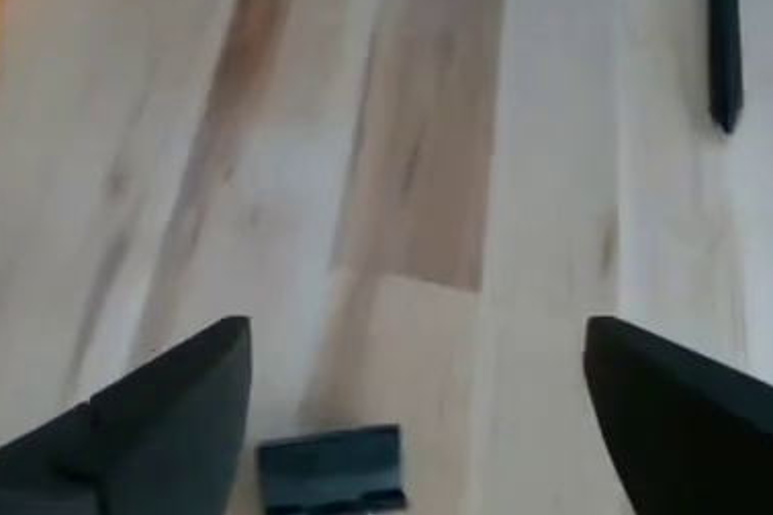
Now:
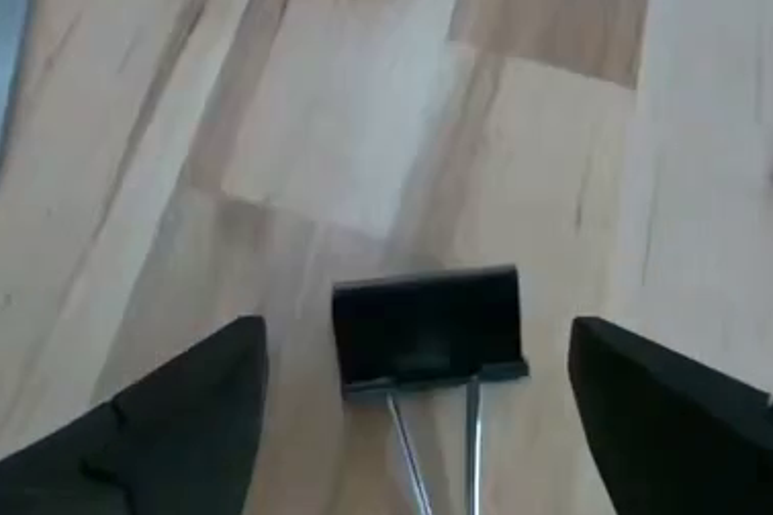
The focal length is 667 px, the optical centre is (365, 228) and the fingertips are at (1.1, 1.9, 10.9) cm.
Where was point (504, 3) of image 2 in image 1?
[374, 232]
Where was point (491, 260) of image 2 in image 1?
[381, 421]
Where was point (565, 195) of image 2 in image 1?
[430, 388]
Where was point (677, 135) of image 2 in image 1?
[512, 331]
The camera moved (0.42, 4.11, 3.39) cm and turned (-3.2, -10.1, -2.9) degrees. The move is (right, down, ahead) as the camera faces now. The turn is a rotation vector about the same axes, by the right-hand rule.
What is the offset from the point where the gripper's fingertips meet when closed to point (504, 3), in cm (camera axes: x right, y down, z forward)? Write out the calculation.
In image 1: (374, 232)
Lens distortion: small
Corrected for the turn = (374, 232) rotated by (3.2, 10.1, 2.9) degrees = (494, 198)
Parallax in y = 198 - 3 = 195 px
Pixels from centre = 198 - 228 = -30 px
Depth = (focal length * move down - pixels from centre * move ahead) / parallax = (667 * 4.11 - (-30) * 3.39) / 195 = (2741.37 - (-101.7)) / 195 = 2843.07 / 195 = 14.6 cm
Right of the camera = (x - centre x) * depth / focal length = (504 - 365) * 14.6 / 667 = 3.0 cm
Down from the camera = (y - centre y) * depth / focal length = (3 - 228) * 14.6 / 667 = -4.9 cm
From the fingertips = (right, down, depth) - fingertips = (3.0, -4.9, 14.6) - (1.1, 1.9, 10.9) = (1.9, -6.8, 3.7) cm
Would the fingertips close on that exact spot? no
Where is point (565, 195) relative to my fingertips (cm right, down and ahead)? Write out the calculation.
In image 1: (430, 388)
Lens distortion: small
Corrected for the turn = (430, 388) rotated by (3.2, 10.1, 2.9) degrees = (543, 360)
Parallax in y = 360 - 195 = 165 px
Pixels from centre = 360 - 228 = 132 px
Depth = (focal length * move down - pixels from centre * move ahead) / parallax = (667 * 4.11 - 132 * 3.39) / 165 = (2741.37 - 447.48) / 165 = 2293.89 / 165 = 13.9 cm
Right of the camera = (x - centre x) * depth / focal length = (565 - 365) * 13.9 / 667 = 4.2 cm
Down from the camera = (y - centre y) * depth / focal length = (195 - 228) * 13.9 / 667 = -0.7 cm
From the fingertips = (right, down, depth) - fingertips = (4.2, -0.7, 13.9) - (1.1, 1.9, 10.9) = (3.1, -2.6, 3.0) cm
Would the fingertips close on that exact spot? no
